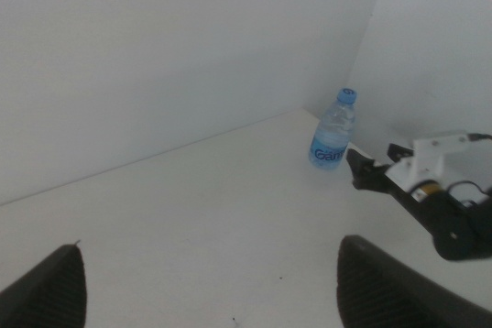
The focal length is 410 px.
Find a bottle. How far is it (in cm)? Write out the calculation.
Location: (333, 131)
Edges: (320, 168), (349, 89)
Span in pixels = √((349 - 320)² + (168 - 89)²) = 84 px
Actual span ≈ 16.5 cm
Distance from the camera = focal length × actual span / span in pixels = 410 × 16.5 / 84 = 80.5 cm
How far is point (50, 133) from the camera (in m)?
0.669
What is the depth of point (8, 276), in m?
0.597
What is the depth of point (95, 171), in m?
0.772
